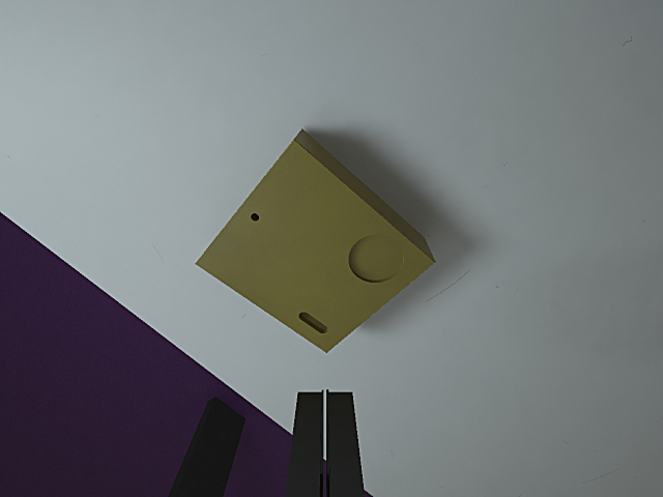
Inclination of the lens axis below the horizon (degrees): 62°
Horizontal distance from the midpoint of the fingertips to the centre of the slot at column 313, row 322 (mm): 27 millimetres
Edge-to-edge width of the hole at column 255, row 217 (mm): 5 millimetres
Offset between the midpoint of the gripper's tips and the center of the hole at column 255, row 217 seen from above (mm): 66 millimetres
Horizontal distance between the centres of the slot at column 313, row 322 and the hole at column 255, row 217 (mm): 80 millimetres
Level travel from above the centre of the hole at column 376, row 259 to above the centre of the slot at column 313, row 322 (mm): 61 millimetres
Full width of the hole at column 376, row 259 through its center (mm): 32 millimetres
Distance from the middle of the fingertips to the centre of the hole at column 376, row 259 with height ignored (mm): 35 millimetres
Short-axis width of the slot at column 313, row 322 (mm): 7 millimetres
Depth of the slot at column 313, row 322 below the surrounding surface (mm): 4 millimetres
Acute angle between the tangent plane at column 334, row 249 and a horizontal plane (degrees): 0°
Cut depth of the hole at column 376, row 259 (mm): 3 millimetres
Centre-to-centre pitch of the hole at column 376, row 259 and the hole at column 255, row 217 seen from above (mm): 73 millimetres
